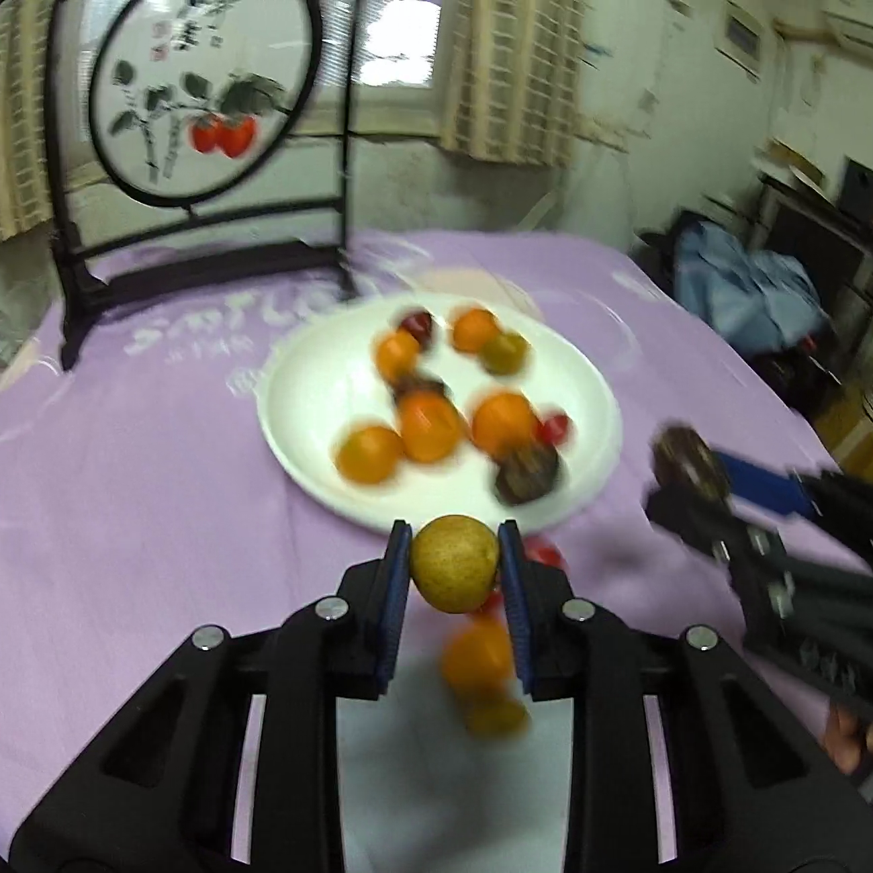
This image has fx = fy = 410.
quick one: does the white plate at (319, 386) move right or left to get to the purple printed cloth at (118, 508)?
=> Left.
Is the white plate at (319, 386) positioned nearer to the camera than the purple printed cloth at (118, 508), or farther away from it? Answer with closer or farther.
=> Farther.
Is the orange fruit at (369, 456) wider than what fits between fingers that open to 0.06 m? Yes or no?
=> No.
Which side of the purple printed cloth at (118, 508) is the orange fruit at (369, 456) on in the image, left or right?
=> Right.
